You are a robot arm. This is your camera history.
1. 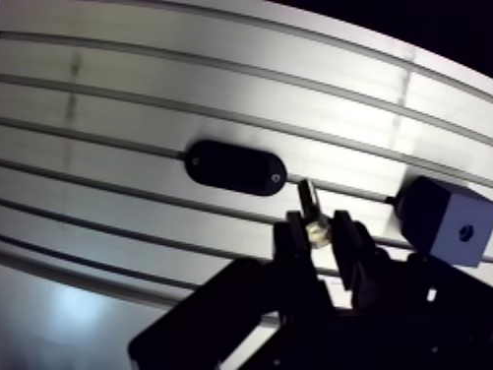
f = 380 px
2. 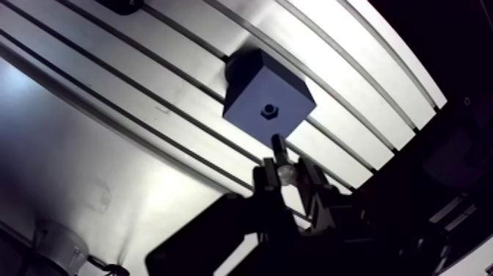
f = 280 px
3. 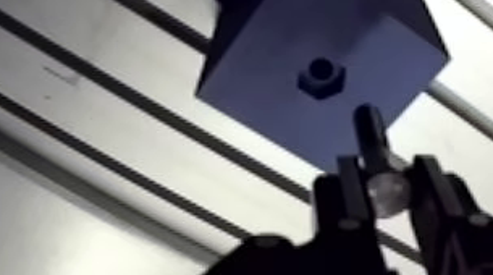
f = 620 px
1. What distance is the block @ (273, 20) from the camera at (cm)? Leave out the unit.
23.0
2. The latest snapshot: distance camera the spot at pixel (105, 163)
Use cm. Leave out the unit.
37.2
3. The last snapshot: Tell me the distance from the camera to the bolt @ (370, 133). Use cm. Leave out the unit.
19.1
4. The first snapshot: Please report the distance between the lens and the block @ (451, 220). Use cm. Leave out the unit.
33.6
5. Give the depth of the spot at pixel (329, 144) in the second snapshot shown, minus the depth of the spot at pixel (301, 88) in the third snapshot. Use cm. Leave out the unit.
15.8
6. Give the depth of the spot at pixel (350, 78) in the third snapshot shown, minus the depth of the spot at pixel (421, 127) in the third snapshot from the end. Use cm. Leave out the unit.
-13.9
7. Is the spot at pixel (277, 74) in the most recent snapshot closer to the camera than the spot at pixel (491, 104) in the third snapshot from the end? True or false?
true
